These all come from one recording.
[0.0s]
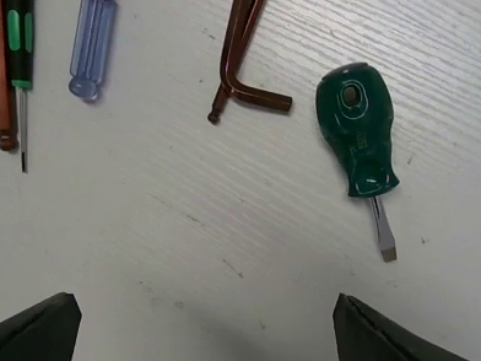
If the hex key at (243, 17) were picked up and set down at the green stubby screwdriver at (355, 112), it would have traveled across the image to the right.
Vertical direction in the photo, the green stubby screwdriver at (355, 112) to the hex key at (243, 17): up.
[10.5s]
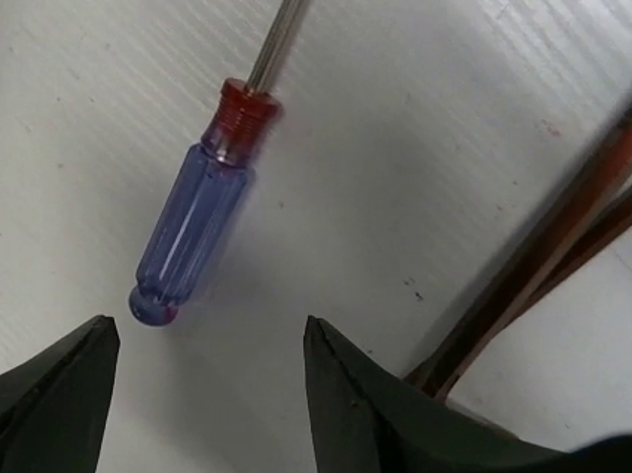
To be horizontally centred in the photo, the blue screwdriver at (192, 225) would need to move right.
